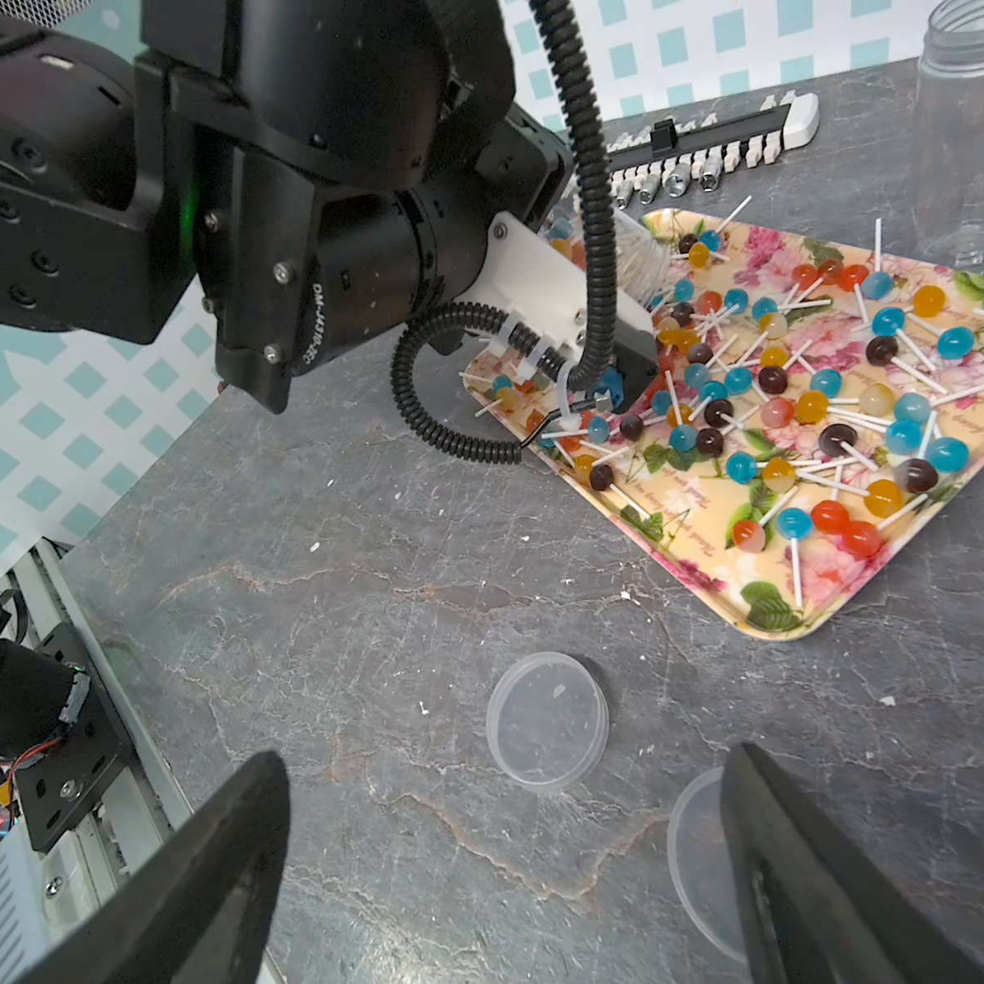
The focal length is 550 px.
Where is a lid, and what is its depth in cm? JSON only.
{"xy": [546, 702], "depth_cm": 26.2}
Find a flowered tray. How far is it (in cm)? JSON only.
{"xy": [684, 492], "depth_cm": 29.5}
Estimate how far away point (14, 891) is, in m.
0.33
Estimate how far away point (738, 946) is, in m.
0.18
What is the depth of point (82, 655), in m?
0.45
